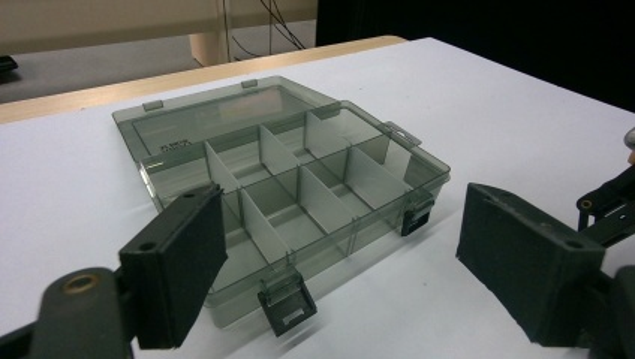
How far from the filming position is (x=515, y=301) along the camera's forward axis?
3.00 inches

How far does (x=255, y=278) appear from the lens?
0.555 feet

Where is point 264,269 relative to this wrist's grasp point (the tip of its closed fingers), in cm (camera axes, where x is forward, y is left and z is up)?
(5.8, 3.8, -4.1)

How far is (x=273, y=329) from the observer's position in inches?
6.85

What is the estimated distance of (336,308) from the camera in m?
0.201

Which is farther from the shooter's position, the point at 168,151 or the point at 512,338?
the point at 168,151

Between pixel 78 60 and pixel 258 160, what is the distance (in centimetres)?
227.7

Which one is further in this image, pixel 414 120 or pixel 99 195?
pixel 414 120

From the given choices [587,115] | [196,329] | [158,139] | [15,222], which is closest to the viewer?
[196,329]

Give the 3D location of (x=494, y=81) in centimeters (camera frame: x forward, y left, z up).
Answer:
(50.6, -28.2, 15.4)

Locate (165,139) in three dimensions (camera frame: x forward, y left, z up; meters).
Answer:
(0.313, 0.146, 0.038)

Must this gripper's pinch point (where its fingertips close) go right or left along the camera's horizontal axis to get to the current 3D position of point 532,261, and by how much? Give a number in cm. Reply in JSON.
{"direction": "right", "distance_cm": 3.7}

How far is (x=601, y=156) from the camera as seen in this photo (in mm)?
366

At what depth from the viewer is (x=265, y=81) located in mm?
433

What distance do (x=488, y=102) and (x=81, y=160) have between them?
1.596 feet

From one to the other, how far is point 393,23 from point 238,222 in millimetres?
1145

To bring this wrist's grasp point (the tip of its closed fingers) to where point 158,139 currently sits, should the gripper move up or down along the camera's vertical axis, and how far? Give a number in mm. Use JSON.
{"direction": "up", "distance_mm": 44}

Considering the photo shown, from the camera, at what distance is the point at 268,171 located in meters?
0.294

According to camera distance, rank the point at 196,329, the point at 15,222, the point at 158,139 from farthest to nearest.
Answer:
the point at 158,139
the point at 15,222
the point at 196,329

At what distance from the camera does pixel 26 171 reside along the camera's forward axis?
269 millimetres

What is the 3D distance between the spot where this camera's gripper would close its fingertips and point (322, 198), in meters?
0.117

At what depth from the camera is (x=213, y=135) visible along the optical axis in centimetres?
33.1

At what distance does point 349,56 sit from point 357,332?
45.5 cm

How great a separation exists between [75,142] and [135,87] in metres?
0.168

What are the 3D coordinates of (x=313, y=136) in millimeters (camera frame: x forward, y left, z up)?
(304, 2, 39)

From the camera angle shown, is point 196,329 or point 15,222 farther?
point 15,222

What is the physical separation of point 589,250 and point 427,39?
0.670m
